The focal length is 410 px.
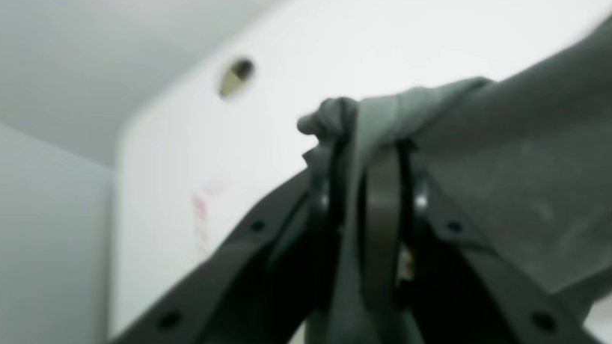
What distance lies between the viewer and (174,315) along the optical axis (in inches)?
2.64

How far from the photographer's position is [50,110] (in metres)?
0.69

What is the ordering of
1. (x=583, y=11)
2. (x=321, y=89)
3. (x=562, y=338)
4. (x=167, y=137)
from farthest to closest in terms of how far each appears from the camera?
(x=167, y=137) → (x=321, y=89) → (x=583, y=11) → (x=562, y=338)

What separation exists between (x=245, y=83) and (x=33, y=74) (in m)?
0.34

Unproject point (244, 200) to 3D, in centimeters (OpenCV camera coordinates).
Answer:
(-6.1, 3.0, 43.1)

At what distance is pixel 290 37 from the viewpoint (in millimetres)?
495

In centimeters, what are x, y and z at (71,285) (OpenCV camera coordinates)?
(-33.5, 16.5, 63.3)

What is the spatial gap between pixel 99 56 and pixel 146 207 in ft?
0.82

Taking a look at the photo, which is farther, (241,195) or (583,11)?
(241,195)

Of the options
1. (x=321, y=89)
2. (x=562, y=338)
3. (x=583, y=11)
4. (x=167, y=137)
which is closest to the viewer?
(x=562, y=338)

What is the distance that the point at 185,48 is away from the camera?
2.138ft

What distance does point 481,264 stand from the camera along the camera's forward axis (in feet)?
0.23

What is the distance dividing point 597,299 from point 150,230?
469mm

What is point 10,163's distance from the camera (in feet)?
2.20

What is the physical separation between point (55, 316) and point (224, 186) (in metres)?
0.34

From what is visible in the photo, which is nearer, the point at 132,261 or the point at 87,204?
the point at 132,261

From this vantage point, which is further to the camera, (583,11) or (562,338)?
(583,11)

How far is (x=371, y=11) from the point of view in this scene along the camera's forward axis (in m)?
0.42

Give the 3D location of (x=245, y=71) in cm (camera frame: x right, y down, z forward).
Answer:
(-7.2, -12.4, 52.6)

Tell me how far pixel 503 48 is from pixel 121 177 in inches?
20.96

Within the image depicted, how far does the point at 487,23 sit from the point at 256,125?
260mm

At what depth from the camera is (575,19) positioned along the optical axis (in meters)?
0.28

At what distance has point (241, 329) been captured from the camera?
0.239 feet
